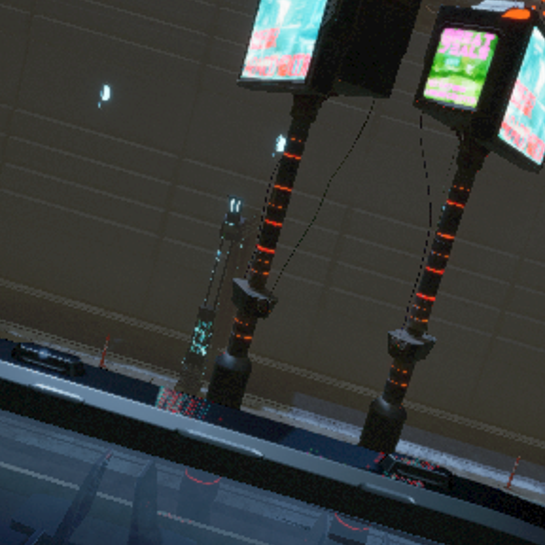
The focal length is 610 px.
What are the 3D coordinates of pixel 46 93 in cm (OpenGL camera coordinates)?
(-765, 613, -2111)

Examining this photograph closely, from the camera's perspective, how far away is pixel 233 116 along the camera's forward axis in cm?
2041

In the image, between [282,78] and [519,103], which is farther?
[282,78]

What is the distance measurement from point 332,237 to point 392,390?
12.0 meters

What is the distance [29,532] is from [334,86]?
595 cm

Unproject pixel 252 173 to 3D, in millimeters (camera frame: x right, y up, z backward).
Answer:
(-623, 3409, -20642)

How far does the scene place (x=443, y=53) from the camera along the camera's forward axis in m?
7.14

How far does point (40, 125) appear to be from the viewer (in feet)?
69.2

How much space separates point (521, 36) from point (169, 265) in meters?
16.4

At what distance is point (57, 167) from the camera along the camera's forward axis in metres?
21.3

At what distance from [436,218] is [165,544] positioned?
16596mm

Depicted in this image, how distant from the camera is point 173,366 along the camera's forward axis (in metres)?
18.6

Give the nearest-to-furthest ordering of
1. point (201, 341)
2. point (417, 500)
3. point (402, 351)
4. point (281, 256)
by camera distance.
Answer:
point (417, 500) < point (402, 351) < point (201, 341) < point (281, 256)

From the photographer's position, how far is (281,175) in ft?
27.9

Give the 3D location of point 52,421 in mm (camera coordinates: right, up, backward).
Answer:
(-1481, -1002, -4244)

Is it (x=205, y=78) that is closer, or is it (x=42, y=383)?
(x=42, y=383)

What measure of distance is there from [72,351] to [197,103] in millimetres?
8970

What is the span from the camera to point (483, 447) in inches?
738

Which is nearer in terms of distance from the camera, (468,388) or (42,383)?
(42,383)

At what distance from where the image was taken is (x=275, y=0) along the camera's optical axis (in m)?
8.39

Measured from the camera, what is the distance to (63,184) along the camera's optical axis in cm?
2133

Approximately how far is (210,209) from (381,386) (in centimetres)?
861

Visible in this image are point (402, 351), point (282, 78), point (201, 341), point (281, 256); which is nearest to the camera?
point (282, 78)
